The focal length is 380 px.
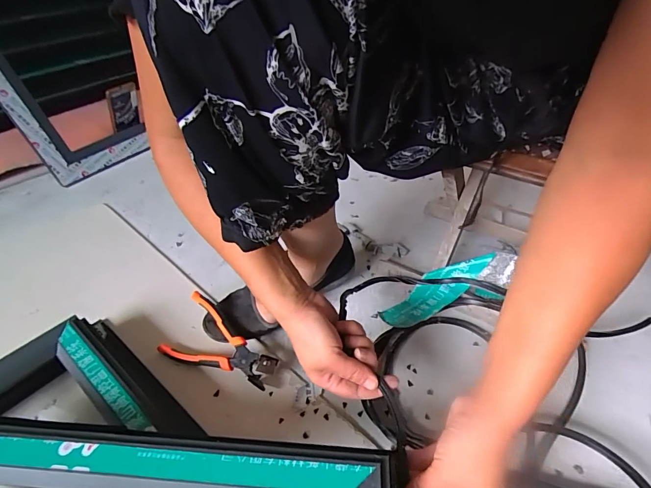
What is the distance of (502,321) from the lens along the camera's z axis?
12.47 inches

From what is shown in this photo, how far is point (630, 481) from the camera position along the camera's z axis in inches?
16.15

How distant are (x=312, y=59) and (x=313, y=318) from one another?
246mm

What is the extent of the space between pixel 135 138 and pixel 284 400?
0.798 meters

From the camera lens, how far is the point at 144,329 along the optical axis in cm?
57.0

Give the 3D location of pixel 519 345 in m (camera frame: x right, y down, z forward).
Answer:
(0.154, 0.080, 0.297)

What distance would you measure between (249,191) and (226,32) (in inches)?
4.90

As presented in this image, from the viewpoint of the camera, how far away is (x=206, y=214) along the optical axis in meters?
0.388

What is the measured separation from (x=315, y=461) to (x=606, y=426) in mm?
400

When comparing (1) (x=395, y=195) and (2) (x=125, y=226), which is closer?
(1) (x=395, y=195)

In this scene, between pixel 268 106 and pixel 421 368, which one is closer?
pixel 268 106

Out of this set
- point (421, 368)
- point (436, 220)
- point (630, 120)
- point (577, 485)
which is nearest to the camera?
point (630, 120)

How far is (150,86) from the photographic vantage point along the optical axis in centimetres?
35.9

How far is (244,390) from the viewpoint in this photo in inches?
19.64

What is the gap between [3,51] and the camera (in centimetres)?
77.5

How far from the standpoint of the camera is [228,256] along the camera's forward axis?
0.397 m

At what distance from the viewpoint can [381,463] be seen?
0.305 metres

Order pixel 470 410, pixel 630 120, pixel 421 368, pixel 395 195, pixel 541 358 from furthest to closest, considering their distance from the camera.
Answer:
pixel 395 195 → pixel 421 368 → pixel 470 410 → pixel 541 358 → pixel 630 120

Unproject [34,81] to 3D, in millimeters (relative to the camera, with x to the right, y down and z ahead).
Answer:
(-646, -361, 833)

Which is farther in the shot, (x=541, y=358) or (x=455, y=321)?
(x=455, y=321)

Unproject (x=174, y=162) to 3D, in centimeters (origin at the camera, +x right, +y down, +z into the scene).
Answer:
(-15.3, -8.2, 38.1)

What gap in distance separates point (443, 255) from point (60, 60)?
1.080m

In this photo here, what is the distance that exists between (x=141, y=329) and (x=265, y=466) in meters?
0.355
